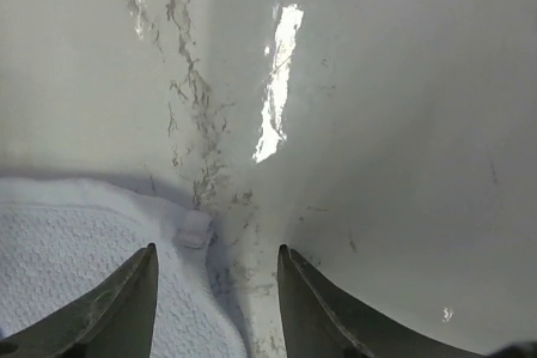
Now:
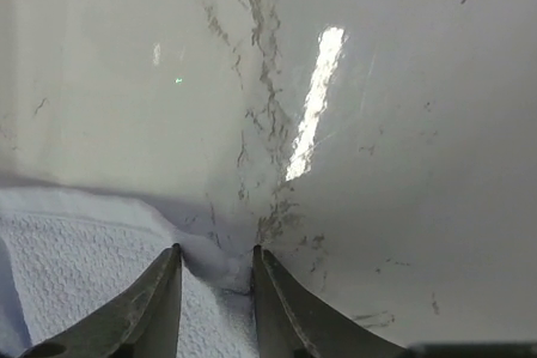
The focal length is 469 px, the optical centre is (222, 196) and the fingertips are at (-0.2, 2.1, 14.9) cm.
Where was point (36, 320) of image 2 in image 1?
[2, 305]
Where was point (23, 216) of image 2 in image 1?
out of view
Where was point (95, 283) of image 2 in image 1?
[54, 263]
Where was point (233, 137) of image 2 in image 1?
[162, 108]
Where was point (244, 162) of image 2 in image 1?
[174, 131]
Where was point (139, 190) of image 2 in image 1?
[83, 167]
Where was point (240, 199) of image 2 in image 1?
[175, 166]
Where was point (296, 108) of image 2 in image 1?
[213, 76]
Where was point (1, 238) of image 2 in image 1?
out of view
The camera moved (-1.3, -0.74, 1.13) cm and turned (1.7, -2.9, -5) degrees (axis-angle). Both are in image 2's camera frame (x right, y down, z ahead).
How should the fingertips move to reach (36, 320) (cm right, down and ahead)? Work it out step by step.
In image 1: (2, 305)
Lens distortion: small
Corrected for the turn = (2, 305) rotated by (-1.7, 2.9, 5) degrees = (20, 299)
Shift in y = 299 − 320 = -21 px
Pixels from centre = 299 − 196 = 103 px
Depth = (focal length × move down − pixels from centre × move ahead) ÷ shift = (469 × (-0.74) − 103 × 1.13) ÷ (-21) = (-347.06 − 116.39) ÷ (-21) = -463.45 ÷ (-21) = 22.1 cm
Right of the camera = (x − centre x) × depth ÷ focal length = (36 − 222) × 22.1 ÷ 469 = -8.8 cm
Down from the camera = (y − centre y) × depth ÷ focal length = (320 − 196) × 22.1 ÷ 469 = 5.8 cm
From the fingertips = (right, down, depth) − fingertips = (-8.8, 5.8, 22.1) − (-0.2, 2.1, 14.9) = (-8.6, 3.7, 7.2) cm
Would the fingertips close on that exact spot? no
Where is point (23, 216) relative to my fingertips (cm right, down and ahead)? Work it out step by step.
In image 1: out of view, so can't triangulate
Depth ≈ 21.0 cm
Right of the camera = (x − centre x) × depth ÷ focal length = (23 − 222) × 21.0 ÷ 469 = -8.9 cm
Down from the camera = (y − centre y) × depth ÷ focal length = (216 − 196) × 21.0 ÷ 469 = 0.9 cm
From the fingertips = (right, down, depth) − fingertips = (-8.9, 0.9, 21.0) − (-0.2, 2.1, 14.9) = (-8.7, -1.2, 6.1) cm
Would the fingertips close on that exact spot? no
